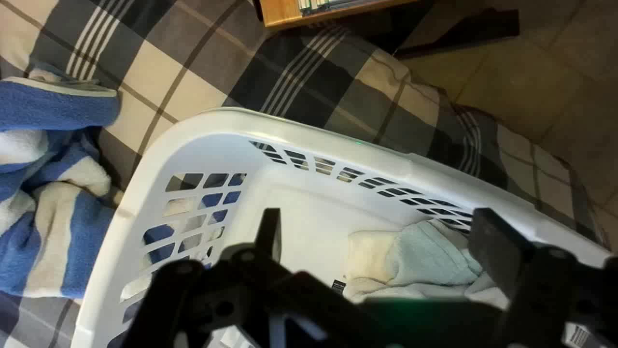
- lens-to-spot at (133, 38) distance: 556 mm.
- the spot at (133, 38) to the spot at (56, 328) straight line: 557 mm.
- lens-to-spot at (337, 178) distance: 553 mm.
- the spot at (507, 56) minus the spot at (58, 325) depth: 458 mm.
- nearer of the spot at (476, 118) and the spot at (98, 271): The spot at (98, 271).
